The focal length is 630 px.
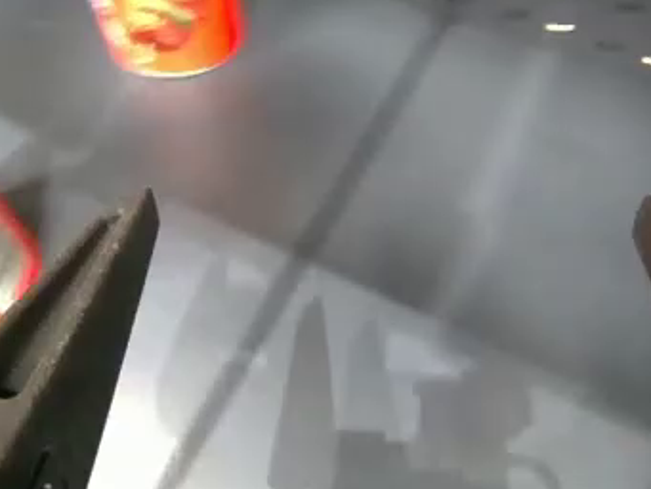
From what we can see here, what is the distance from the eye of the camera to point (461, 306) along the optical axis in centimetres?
25.6

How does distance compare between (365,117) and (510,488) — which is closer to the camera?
(510,488)

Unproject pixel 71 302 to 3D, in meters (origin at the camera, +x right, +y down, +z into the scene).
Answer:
(-0.037, 0.009, 0.096)

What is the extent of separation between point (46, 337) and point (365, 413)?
0.162m

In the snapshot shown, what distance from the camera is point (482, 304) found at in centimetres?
25.6

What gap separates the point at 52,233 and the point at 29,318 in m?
0.201

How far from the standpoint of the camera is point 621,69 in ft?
0.984

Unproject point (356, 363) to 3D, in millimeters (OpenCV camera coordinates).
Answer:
(13, 46, 244)

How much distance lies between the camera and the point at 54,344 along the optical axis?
8.6 cm

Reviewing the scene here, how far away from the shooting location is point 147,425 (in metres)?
0.232

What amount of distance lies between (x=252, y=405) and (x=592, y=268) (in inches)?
6.03

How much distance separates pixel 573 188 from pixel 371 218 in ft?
0.316

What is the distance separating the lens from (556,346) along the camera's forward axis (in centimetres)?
24.7

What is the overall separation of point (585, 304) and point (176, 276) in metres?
0.170

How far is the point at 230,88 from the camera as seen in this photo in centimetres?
32.1

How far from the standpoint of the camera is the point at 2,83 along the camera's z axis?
0.327 metres

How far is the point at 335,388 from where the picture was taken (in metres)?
0.239

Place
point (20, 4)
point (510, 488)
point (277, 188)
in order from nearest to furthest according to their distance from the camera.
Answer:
point (510, 488) → point (277, 188) → point (20, 4)

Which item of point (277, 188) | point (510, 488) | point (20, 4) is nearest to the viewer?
point (510, 488)

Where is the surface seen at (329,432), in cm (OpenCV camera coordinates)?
(0.3, 6.9, 23.1)

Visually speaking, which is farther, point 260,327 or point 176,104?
point 176,104

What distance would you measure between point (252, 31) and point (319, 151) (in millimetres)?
90

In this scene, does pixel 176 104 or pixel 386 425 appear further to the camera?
pixel 176 104
